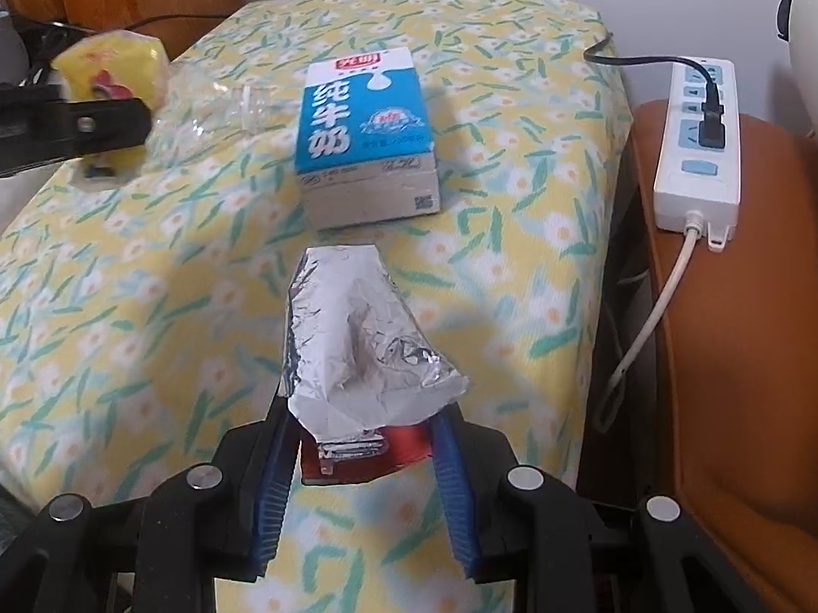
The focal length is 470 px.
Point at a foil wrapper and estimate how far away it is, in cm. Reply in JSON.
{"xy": [360, 365], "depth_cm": 10.0}
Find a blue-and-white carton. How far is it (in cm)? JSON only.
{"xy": [364, 147], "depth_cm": 19.8}
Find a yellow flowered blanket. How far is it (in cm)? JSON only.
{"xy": [117, 331], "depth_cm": 21.5}
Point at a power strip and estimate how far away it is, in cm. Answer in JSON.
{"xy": [695, 178], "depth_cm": 22.6}
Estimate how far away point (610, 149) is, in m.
0.25
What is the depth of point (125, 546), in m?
0.06
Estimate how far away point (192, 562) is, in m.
0.06
